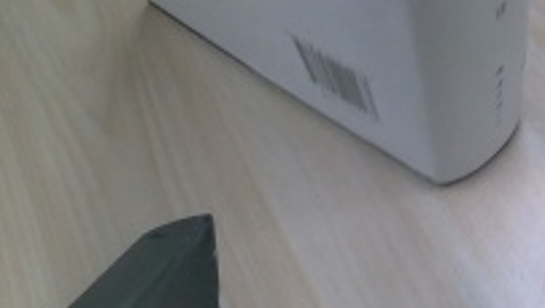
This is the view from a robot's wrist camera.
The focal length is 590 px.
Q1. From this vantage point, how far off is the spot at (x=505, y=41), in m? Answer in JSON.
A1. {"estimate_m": 0.135}

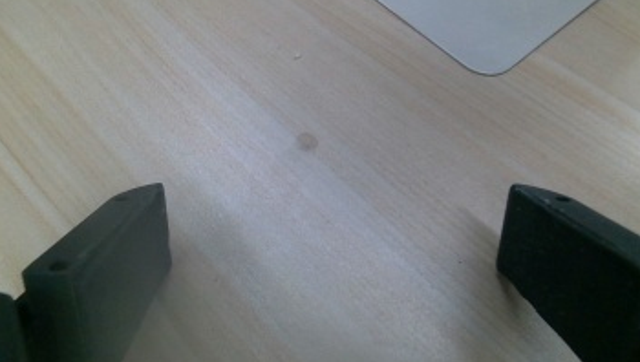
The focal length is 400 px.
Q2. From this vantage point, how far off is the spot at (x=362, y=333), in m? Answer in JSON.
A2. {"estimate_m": 0.094}

